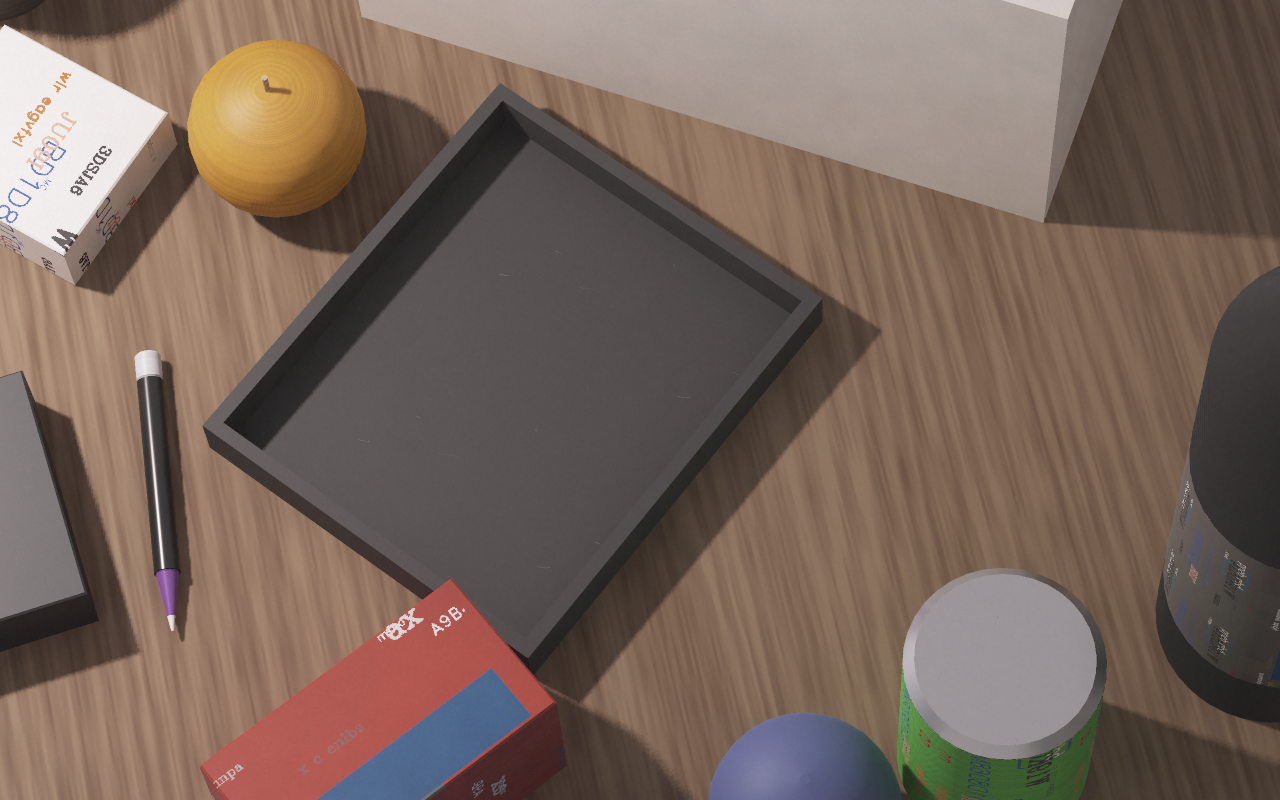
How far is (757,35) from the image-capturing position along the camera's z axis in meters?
1.629

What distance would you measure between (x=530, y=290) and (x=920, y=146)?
169 millimetres

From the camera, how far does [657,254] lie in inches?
66.32

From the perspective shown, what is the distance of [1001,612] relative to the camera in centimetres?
150.2

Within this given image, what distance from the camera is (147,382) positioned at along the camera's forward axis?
5.450 feet

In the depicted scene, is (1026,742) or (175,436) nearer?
(1026,742)

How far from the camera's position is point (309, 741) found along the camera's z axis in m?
1.531

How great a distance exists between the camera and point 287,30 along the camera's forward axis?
5.698 ft

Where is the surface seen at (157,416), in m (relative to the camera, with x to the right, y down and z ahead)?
(-0.193, 0.007, 1.656)

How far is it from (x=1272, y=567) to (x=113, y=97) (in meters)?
0.531

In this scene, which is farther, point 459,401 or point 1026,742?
point 459,401

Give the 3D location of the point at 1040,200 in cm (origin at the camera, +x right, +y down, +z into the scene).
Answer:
(16.2, -8.1, 167.1)

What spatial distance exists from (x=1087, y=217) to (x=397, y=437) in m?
0.296

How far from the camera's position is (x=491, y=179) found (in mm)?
1701

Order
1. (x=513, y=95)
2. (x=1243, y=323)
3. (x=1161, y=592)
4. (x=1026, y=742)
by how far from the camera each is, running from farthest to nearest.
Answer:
1. (x=513, y=95)
2. (x=1161, y=592)
3. (x=1026, y=742)
4. (x=1243, y=323)

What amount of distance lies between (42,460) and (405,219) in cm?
17.8

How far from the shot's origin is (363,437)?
5.434 feet
